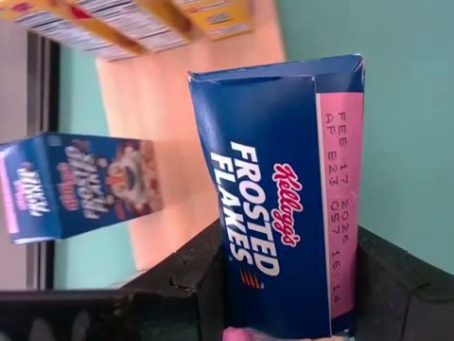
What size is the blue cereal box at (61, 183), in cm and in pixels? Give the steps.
Physical size ≈ 12.3 cm
Endpoints: (2, 193), (156, 169)
Size in pixels = √((156 − 2)² + (193 − 169)²) = 156 px
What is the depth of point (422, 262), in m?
0.069
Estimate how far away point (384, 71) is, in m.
0.284
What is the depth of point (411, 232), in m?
0.285
